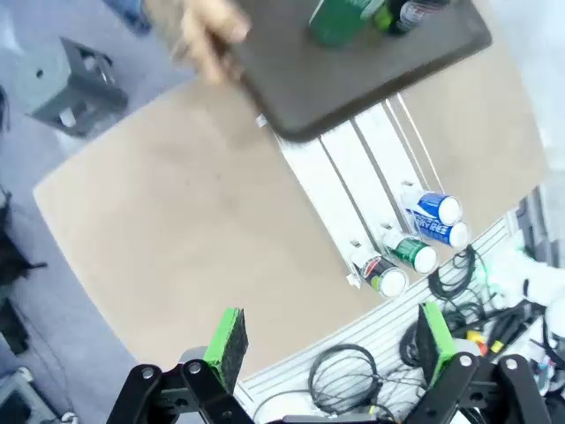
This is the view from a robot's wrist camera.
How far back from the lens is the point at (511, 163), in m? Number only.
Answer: 0.661
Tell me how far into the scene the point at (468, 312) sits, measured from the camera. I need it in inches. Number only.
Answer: 34.5
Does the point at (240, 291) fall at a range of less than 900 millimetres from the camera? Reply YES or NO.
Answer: YES
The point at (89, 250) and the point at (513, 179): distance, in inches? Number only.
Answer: 39.4
